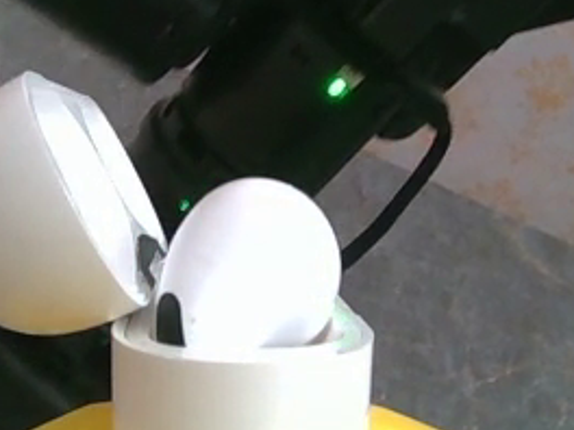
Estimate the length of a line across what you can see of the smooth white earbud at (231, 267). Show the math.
Physical size ≈ 1.5 cm
Endpoints: (164, 267), (340, 267)
Apparent size = 340 - 164 = 176 px
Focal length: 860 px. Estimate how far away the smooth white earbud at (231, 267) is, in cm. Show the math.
Distance from the camera = focal length × physical size / apparent size = 860 × 1.5 / 176 = 7.3 cm
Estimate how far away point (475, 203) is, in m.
0.698
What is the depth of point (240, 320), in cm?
6.7
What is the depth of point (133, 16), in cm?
23.2
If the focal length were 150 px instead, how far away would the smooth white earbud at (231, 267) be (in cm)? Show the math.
Distance from the camera = focal length × physical size / apparent size = 150 × 1.5 / 176 = 1.3 cm
